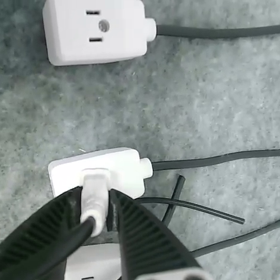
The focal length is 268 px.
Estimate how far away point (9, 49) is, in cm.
13.0
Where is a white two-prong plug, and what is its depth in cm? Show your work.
Position in the image: (95, 185)
Edge pixels: (81, 201), (107, 204)
Apparent size = √((107 - 81)² + (204 - 201)²) = 26 px
Real size ≈ 1.1 cm
Distance from the camera = focal length × real size / apparent size = 268 × 1.1 / 26 = 11.3 cm
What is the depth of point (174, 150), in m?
0.168
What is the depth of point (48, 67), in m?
0.137
